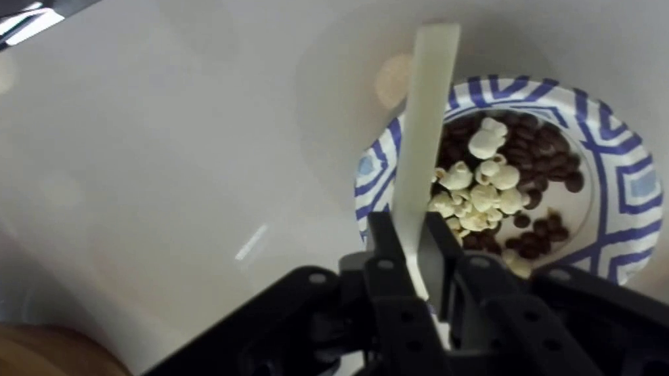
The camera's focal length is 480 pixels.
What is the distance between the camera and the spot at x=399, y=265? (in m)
Around 0.130 meters
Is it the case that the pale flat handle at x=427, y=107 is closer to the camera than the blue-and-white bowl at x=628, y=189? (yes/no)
Yes
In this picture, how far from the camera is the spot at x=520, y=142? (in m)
Around 0.257 meters
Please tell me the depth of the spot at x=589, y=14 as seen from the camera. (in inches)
Around 9.1 inches
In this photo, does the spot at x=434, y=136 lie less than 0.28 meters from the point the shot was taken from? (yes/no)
Yes
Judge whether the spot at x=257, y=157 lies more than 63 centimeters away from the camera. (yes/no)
No
